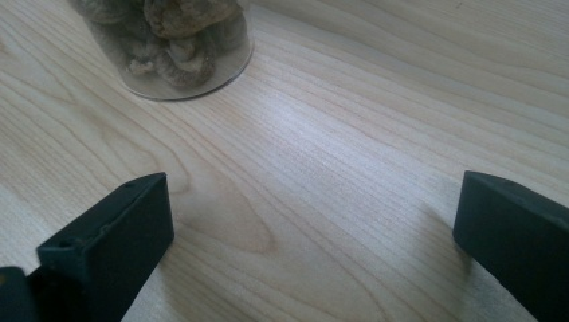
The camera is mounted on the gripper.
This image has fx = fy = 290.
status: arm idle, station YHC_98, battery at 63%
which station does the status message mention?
station YHC_98
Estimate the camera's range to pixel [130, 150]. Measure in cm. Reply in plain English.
The depth at pixel [130, 150] is 9.3 cm.
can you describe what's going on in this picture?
a clear container filled with brownish, wrinkled pieces that look like dried mushrooms stands on a pale wood-grain surface, partly cut off by the top of the frame. two dark gripper fingers reach in from the lower left and right with nothing between them. the rest of the surface is empty.
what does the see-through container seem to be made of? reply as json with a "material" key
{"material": "clear plastic or glass"}
